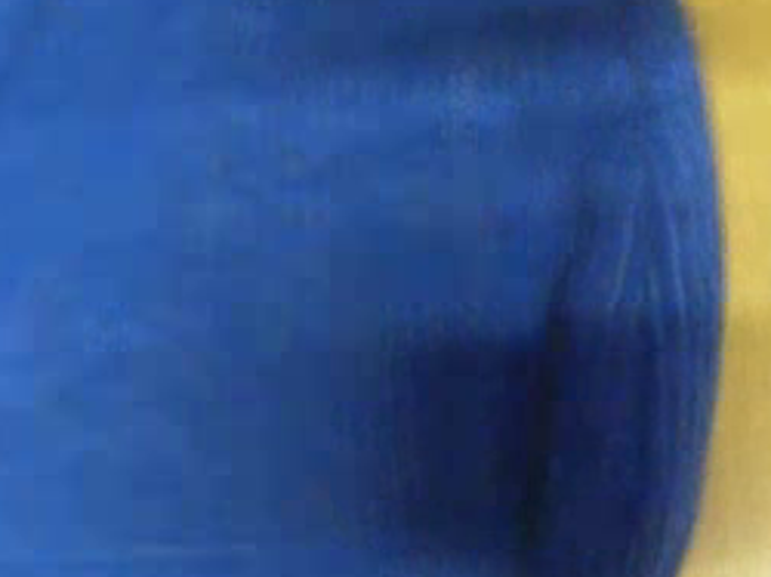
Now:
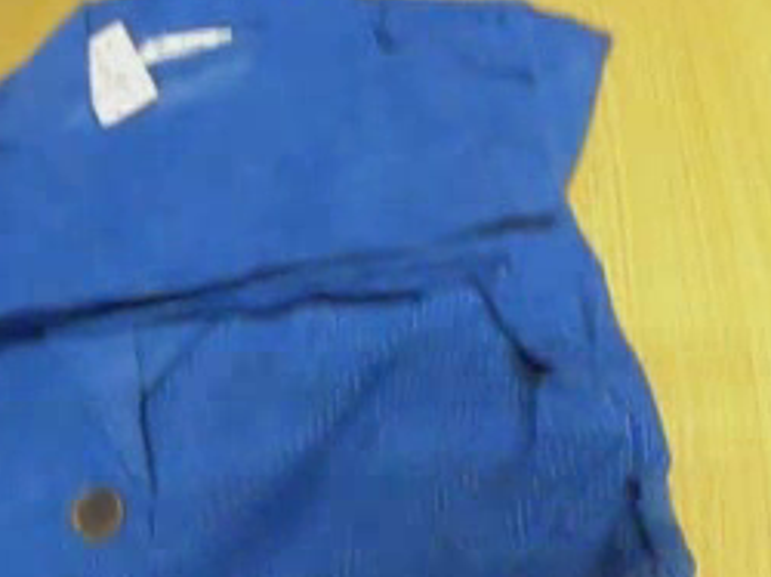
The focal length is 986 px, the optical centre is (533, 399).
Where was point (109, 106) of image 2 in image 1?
out of view
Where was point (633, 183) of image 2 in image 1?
out of view
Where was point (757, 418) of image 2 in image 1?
out of view
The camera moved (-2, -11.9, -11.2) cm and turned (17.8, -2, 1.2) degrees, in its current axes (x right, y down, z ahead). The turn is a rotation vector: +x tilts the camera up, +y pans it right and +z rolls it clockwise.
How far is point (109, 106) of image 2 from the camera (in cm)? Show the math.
Match in image 1: out of view, so can't triangulate
Depth by eye ≈ 48.6 cm
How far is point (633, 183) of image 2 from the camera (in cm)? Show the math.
Match in image 1: out of view, so can't triangulate
Depth by eye ≈ 41.5 cm
